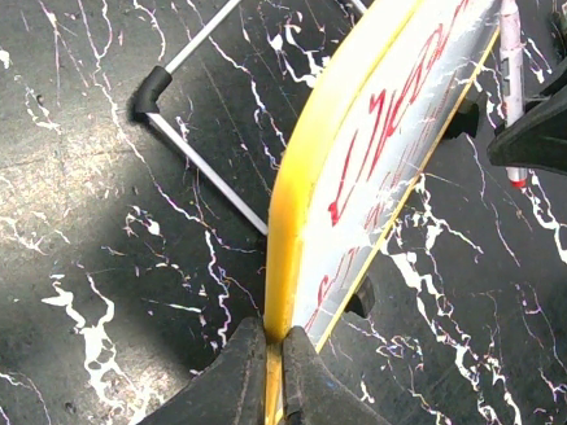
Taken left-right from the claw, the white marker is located 12.1 cm to the right.
